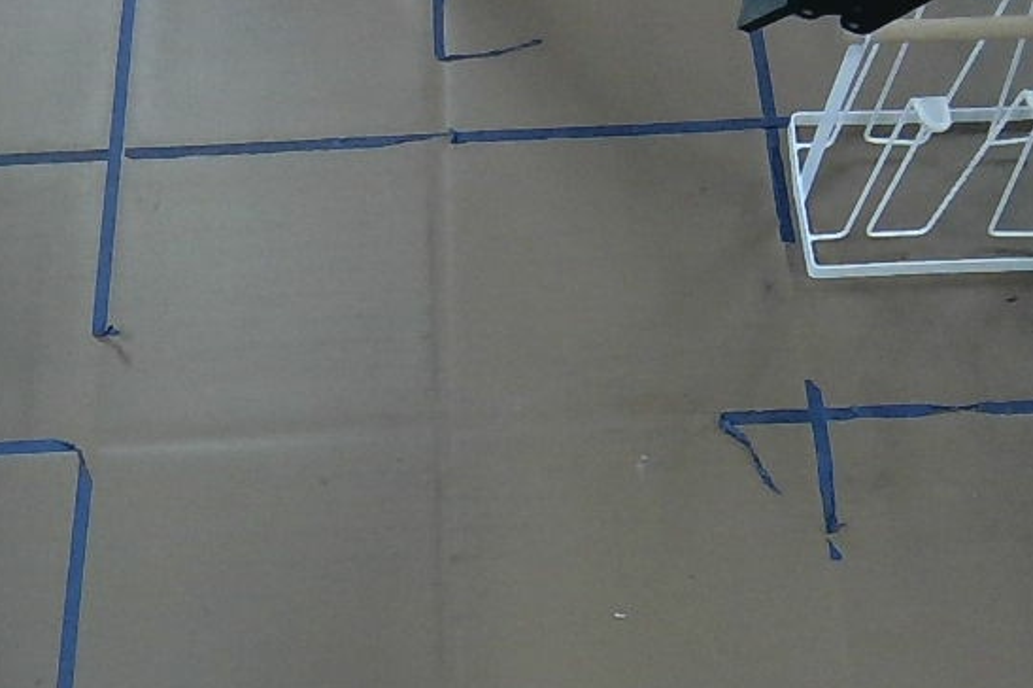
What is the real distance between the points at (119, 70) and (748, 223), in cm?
49.5
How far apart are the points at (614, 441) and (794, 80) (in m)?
0.331
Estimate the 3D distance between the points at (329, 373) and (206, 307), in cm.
10.7
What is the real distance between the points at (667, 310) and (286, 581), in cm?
32.1
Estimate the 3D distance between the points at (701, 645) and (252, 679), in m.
0.279
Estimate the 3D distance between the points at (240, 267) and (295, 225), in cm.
5.0
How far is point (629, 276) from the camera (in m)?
0.924
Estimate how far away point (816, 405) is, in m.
0.876
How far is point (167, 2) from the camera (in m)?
1.048
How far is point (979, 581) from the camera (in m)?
0.825
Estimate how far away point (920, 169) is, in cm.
94.5
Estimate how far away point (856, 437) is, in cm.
86.5
